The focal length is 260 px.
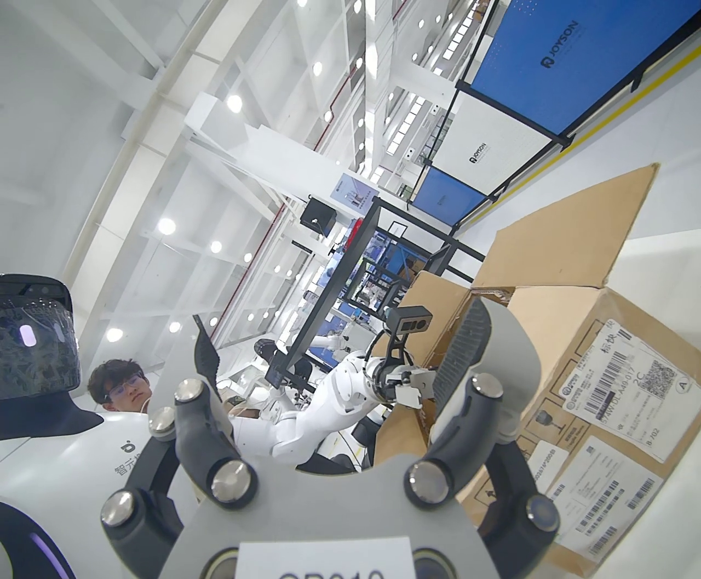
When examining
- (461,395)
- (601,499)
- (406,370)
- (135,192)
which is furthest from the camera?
(135,192)

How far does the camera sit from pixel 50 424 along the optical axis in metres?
0.360

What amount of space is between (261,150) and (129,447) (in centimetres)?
384.2

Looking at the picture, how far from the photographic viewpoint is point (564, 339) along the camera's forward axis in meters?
0.214

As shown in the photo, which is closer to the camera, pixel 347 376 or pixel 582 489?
pixel 582 489

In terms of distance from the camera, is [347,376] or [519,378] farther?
[347,376]

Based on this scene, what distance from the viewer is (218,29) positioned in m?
2.842

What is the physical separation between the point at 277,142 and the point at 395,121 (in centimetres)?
348.4

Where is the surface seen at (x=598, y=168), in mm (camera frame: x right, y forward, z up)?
(1654, 1531, 748)

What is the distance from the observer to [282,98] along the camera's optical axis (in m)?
4.171

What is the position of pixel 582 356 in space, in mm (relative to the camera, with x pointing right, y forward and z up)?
(200, 204, -57)

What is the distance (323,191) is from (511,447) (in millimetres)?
3671

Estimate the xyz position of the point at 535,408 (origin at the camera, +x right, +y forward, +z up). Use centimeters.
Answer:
(16.7, 21.5, -10.4)

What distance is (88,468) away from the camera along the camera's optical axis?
13.09 inches

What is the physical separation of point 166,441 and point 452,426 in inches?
3.16

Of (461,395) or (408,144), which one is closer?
(461,395)

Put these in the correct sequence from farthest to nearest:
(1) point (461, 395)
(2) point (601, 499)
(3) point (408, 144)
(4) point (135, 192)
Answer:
(3) point (408, 144), (4) point (135, 192), (2) point (601, 499), (1) point (461, 395)

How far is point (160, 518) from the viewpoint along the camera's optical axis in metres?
0.061

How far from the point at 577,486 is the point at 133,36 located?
4081 mm

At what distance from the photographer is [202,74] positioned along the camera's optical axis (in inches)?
112.97

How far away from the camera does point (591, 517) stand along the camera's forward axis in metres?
0.209

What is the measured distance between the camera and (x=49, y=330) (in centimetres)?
39.3

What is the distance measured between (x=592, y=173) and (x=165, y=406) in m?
2.379
